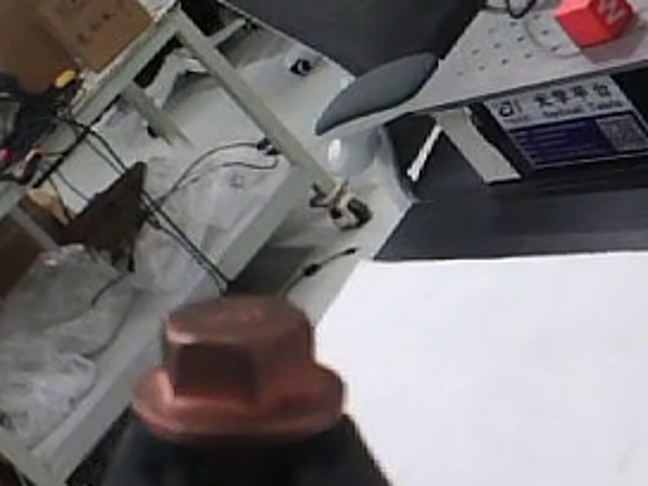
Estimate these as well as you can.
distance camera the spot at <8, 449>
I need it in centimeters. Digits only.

222.3

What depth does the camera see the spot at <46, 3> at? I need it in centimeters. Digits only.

220.8

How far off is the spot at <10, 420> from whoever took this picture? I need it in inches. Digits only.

93.3

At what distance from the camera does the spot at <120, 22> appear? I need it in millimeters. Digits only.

2274

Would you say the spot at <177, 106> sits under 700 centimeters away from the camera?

yep

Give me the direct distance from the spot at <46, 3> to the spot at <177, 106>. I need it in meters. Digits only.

1.187

